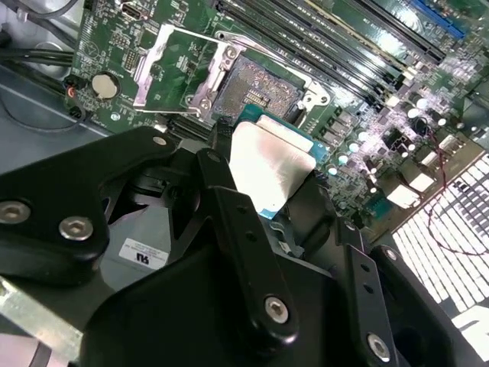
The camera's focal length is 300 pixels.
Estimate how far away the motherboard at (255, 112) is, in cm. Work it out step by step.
Actual size: about 31.5 cm
Edge pixels: (90, 112), (464, 112)
Size in the image = 464 - 90 = 374 px
Distance = focal length * actual size / size in the image = 300 * 31.5 / 374 = 25.3 cm
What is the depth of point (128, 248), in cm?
19.7
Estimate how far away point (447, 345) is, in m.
0.079
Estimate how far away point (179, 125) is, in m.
0.262
